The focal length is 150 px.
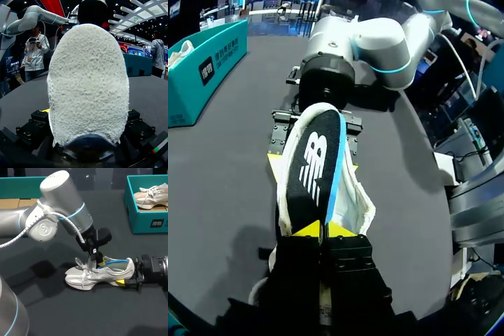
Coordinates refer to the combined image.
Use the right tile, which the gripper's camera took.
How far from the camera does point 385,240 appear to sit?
0.722 ft

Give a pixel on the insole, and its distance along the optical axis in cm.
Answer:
[315,164], 12.3 cm

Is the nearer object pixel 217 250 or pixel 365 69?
pixel 217 250

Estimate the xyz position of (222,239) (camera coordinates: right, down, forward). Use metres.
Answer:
(-0.161, 0.103, 0.146)

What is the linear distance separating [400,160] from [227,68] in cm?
51.6

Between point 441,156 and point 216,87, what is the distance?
1114mm

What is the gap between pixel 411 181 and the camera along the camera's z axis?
0.958ft

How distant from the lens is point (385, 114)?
0.36m

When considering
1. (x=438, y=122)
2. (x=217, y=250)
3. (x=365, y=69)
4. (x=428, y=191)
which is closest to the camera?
(x=217, y=250)

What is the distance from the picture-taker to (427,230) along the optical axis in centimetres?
25.2

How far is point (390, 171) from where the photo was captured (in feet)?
0.93

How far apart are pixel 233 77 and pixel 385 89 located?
47.8 cm

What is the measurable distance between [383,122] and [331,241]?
325mm

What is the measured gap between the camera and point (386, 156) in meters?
0.30

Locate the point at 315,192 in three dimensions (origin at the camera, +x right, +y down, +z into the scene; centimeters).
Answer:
(-1.6, 1.9, 11.7)

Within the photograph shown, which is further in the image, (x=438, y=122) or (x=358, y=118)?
(x=438, y=122)

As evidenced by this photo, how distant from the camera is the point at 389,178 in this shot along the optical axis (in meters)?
0.28

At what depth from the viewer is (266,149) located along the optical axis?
227mm
